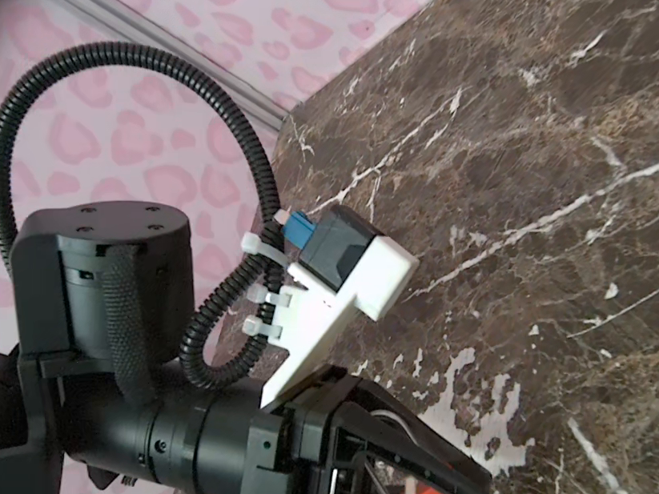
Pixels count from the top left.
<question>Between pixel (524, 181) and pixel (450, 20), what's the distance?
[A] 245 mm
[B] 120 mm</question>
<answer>[A] 245 mm</answer>
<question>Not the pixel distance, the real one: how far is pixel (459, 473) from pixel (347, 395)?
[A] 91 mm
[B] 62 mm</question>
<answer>[B] 62 mm</answer>
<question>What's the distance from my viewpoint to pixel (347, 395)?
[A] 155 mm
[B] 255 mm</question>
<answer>[B] 255 mm</answer>
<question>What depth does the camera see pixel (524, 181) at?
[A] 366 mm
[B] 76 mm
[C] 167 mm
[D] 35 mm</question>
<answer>[A] 366 mm</answer>
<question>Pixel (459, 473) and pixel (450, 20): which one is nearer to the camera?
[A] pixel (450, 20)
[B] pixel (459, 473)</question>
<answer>[B] pixel (459, 473)</answer>
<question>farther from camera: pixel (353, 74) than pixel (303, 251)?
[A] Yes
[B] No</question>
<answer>[A] Yes</answer>
